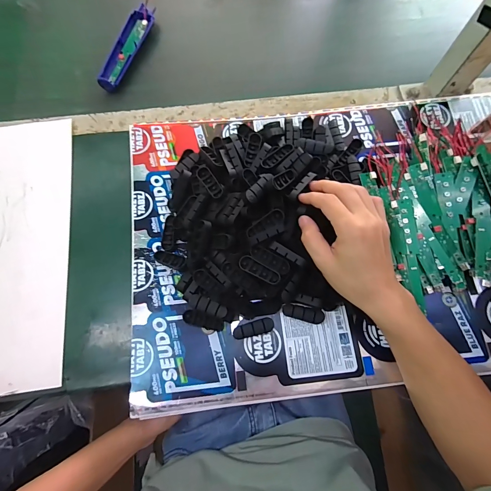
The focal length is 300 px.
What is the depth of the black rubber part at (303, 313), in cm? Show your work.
Edges: (282, 309), (324, 318)
Actual span ~ 5.1 cm
Span in the image = sqrt((324 - 282)**2 + (318 - 309)**2) = 43 px
Distance = focal length * actual span / span in the image = 300 * 5.1 / 43 = 35.6 cm
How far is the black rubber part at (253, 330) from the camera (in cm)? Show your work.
Edges: (232, 333), (273, 323)
Actual span ~ 4.9 cm
Span in the image = sqrt((273 - 232)**2 + (333 - 323)**2) = 42 px
Distance = focal length * actual span / span in the image = 300 * 4.9 / 42 = 35.0 cm
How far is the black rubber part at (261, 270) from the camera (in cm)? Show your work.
Edges: (240, 259), (278, 283)
Actual span ~ 4.9 cm
Span in the image = sqrt((278 - 240)**2 + (283 - 259)**2) = 45 px
Distance = focal length * actual span / span in the image = 300 * 4.9 / 45 = 32.7 cm
